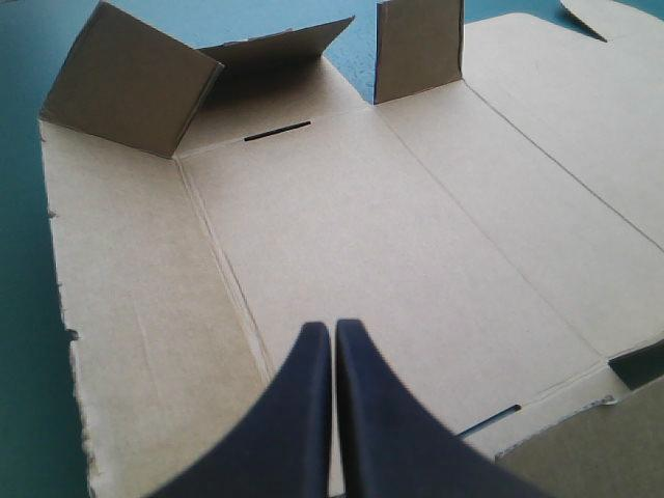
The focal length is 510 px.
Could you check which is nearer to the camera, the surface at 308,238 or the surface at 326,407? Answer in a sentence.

Out of the surface at 308,238 and the surface at 326,407, closest to the camera is the surface at 326,407.

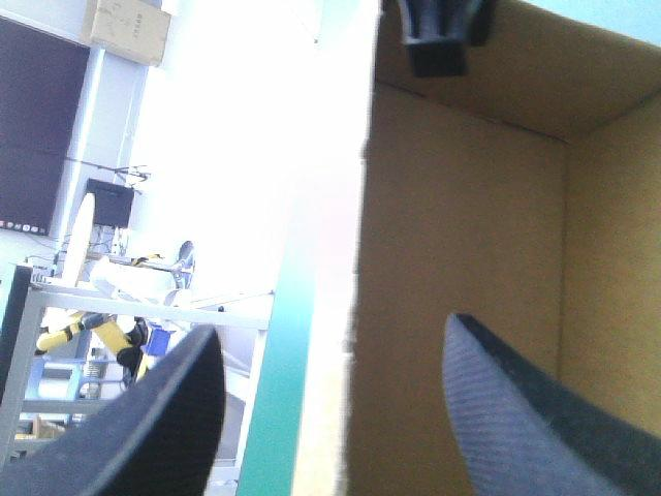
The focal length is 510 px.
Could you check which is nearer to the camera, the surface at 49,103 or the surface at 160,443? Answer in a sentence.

Out of the surface at 49,103 and the surface at 160,443, closest to the camera is the surface at 160,443.

